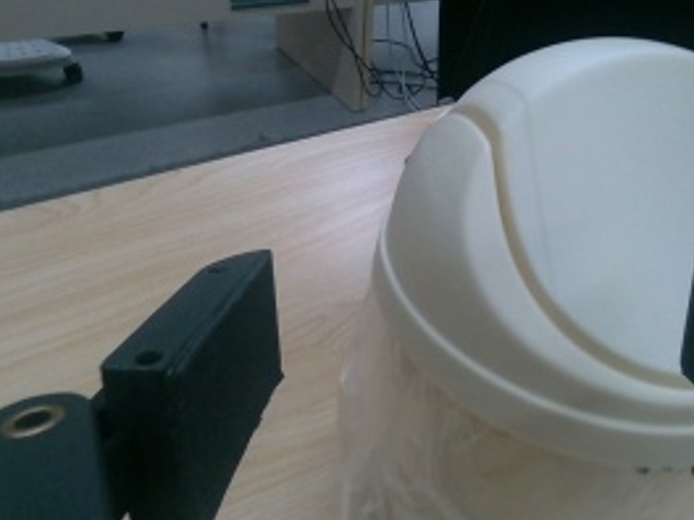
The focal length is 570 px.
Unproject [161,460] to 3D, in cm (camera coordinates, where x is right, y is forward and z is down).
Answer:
(-2.1, 7.0, 2.3)

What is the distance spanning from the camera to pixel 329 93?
74.51 inches

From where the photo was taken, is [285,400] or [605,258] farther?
[285,400]

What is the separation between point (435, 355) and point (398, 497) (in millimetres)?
69

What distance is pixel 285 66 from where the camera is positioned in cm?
203.6

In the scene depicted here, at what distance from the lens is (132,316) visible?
0.34 meters

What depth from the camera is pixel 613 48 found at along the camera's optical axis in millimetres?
138

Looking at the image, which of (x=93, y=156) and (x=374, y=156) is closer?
(x=374, y=156)

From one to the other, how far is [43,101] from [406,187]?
187.0 cm

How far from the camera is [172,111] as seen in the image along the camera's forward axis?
1.74m

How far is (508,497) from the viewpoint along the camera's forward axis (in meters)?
0.15

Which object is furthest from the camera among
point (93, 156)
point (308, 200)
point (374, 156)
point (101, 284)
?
point (93, 156)

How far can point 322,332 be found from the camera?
33.0 cm

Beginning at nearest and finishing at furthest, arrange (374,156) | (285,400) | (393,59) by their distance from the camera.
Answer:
1. (285,400)
2. (374,156)
3. (393,59)

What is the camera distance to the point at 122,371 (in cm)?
6.8

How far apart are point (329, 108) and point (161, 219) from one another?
1478 millimetres

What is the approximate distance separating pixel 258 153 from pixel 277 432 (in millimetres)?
258

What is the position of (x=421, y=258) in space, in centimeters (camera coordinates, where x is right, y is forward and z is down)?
(2.0, 15.0, 0.0)

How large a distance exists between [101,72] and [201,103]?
0.38 m

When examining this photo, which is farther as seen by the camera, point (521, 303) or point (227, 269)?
point (521, 303)

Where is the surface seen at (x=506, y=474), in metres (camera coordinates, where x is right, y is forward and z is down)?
(0.043, 0.151, 0.058)

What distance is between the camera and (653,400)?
4.86 inches

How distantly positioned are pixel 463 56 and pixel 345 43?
0.39m
